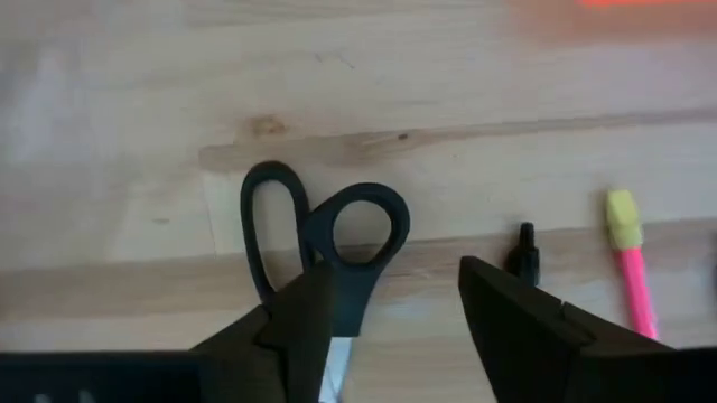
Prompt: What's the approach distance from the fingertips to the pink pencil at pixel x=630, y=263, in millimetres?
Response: 44 mm

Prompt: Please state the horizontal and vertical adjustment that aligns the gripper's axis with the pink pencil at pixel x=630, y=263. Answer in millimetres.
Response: 108 mm right / 23 mm down

